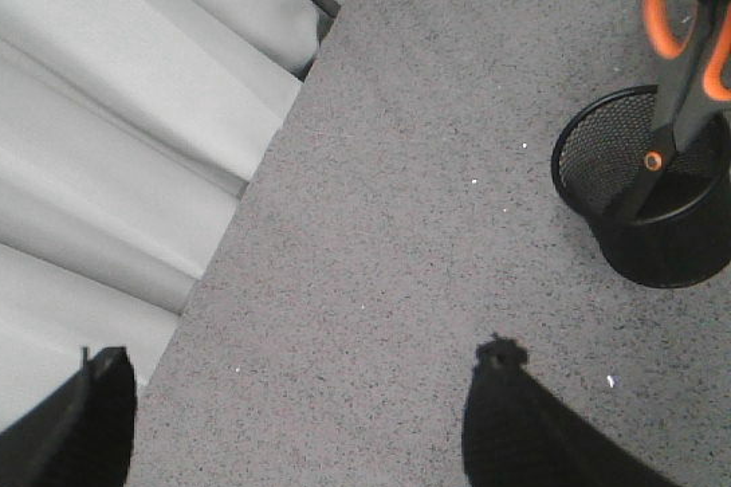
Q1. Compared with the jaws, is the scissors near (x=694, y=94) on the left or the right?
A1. That's right.

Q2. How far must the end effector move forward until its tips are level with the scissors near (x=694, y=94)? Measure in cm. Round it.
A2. About 24 centimeters along the axis.

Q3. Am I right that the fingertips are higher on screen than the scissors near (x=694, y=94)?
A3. No.

